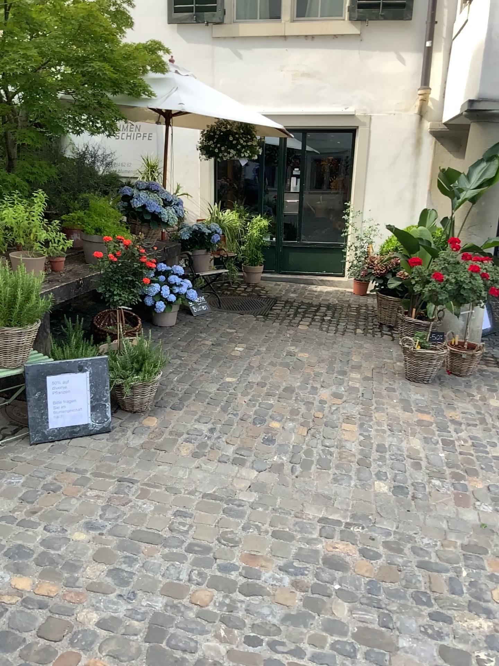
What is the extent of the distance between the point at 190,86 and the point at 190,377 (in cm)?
267

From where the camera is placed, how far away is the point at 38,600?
1.96 meters

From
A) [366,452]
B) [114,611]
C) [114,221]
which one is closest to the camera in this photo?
[114,611]

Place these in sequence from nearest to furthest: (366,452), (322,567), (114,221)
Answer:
(322,567), (366,452), (114,221)

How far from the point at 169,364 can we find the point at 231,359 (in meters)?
0.53

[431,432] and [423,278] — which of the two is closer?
[431,432]

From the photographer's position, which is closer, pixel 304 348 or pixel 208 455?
pixel 208 455

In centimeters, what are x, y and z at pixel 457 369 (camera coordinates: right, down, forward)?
(173, 36, 459)

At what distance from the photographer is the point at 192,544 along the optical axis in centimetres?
233

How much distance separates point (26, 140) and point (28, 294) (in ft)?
4.30

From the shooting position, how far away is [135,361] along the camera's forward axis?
11.7 feet

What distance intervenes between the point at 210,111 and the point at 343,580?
403cm

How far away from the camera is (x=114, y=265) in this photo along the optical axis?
3.63m

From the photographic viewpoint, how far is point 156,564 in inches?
86.0

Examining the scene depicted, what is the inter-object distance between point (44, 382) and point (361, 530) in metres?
1.85

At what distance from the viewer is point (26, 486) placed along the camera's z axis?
2.65 meters

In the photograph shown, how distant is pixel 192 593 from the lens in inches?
80.7

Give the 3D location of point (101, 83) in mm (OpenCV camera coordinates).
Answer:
(-979, -1612, 3682)

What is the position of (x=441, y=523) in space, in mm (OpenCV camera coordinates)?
(920, 938, 2633)

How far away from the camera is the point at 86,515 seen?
8.07 feet

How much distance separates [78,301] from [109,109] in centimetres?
137

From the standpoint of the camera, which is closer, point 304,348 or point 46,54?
point 46,54

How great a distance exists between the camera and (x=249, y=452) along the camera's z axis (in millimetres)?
3166
